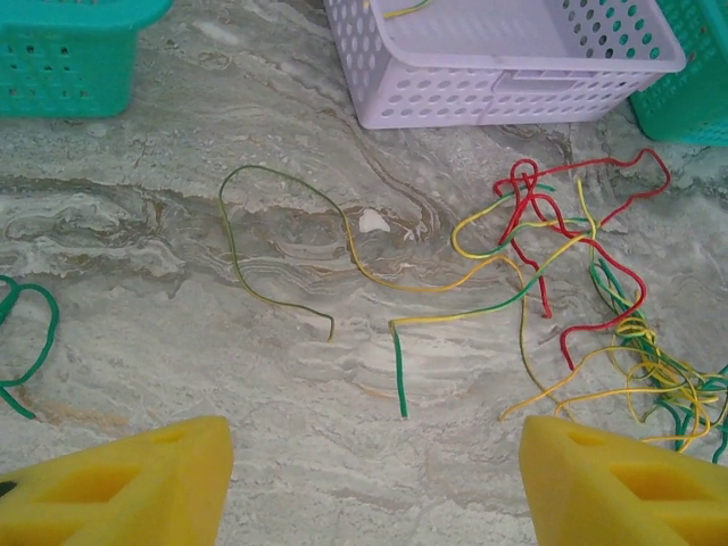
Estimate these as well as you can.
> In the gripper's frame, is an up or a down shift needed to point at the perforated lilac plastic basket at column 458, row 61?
up
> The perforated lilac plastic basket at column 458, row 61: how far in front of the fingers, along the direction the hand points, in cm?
22.4 cm
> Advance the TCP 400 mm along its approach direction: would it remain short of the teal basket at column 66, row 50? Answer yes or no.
no
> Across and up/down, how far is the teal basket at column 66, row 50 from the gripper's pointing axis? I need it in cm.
14.1 cm left, 7.7 cm up
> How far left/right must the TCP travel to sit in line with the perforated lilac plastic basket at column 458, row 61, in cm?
4.9 cm right
